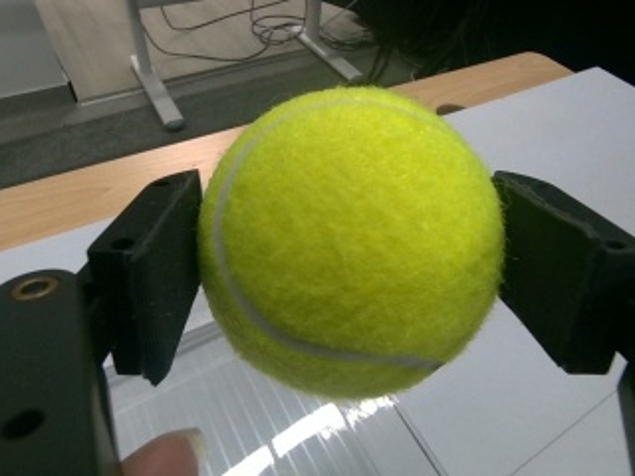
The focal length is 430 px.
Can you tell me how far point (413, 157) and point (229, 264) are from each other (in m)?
0.044

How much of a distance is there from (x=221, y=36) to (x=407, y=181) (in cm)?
224.0

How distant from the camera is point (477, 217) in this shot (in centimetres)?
8.8

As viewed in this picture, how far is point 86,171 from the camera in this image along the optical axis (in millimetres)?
417

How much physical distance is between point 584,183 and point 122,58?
1919 mm

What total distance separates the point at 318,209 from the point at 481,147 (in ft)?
1.380

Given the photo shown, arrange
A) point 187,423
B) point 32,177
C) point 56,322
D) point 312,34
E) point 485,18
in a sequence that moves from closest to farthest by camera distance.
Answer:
point 56,322, point 187,423, point 32,177, point 485,18, point 312,34

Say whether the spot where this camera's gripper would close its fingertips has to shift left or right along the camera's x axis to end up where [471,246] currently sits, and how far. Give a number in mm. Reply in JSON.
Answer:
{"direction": "right", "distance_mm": 26}

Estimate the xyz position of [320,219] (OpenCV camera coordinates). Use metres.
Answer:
(0.001, -0.004, 0.082)

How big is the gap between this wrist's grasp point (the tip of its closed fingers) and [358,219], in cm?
2.7

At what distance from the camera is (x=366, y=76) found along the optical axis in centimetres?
192.5

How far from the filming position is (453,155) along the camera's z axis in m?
0.091

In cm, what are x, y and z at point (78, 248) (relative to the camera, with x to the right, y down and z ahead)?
(-18.9, 0.9, 33.9)

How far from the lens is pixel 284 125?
0.091 m

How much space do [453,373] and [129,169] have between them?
13.62 inches

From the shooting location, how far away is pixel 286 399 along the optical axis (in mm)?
259

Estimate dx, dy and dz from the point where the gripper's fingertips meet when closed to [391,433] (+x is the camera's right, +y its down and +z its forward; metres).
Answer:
(0.039, 0.120, 0.146)

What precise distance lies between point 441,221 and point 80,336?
6.5 cm

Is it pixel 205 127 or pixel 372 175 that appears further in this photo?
pixel 205 127

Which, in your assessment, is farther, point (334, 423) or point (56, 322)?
point (334, 423)

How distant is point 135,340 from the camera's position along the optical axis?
79 millimetres

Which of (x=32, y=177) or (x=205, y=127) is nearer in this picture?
(x=32, y=177)

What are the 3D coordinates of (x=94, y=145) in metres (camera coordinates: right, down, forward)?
(-0.762, -0.315, 1.465)

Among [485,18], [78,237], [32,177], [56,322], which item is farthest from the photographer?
[485,18]

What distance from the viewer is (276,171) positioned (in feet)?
0.283

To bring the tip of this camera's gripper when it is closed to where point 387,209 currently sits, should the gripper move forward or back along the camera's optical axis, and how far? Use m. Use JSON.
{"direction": "back", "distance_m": 0.026}

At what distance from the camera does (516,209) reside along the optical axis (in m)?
0.097
